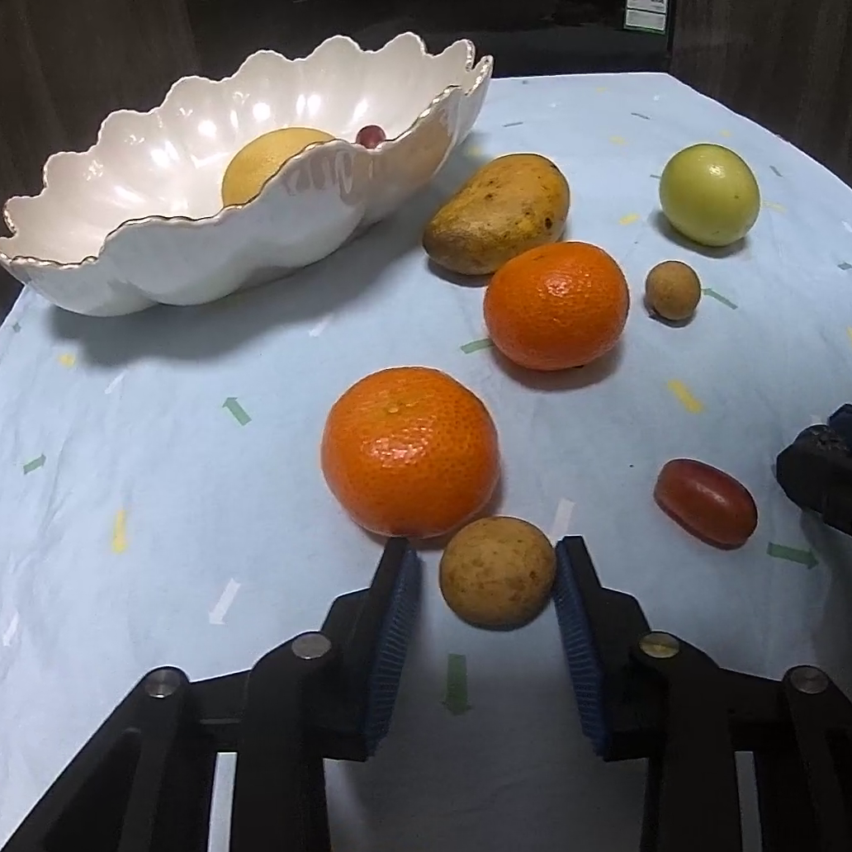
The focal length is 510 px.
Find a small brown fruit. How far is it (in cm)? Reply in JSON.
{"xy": [496, 582], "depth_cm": 10.4}
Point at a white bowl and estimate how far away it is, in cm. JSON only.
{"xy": [185, 248], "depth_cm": 13.8}
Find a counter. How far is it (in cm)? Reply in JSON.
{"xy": [158, 488], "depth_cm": 14.3}
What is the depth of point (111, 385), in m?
0.17
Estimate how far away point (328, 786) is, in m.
0.09
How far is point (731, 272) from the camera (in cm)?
20.0
